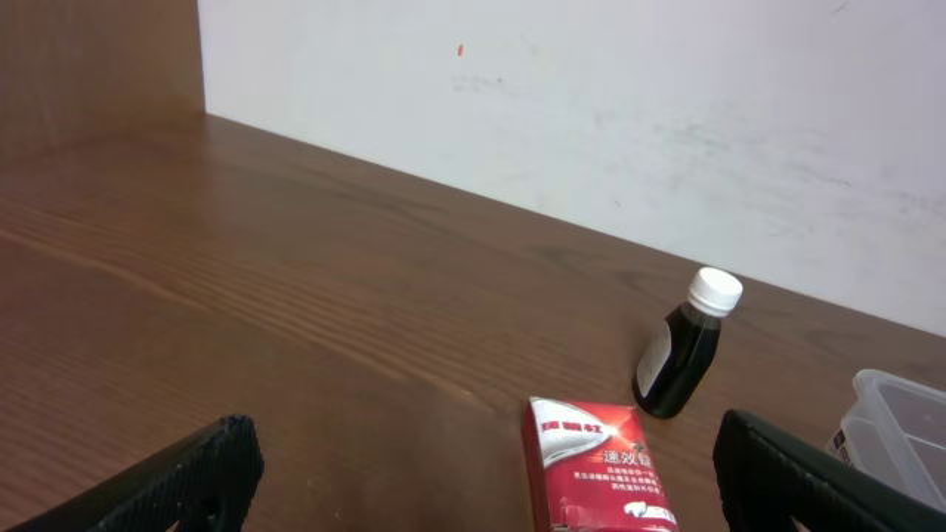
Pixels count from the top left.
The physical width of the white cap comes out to 2.9 centimeters.
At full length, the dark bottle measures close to 11.5 centimeters.
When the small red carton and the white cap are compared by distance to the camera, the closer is the small red carton.
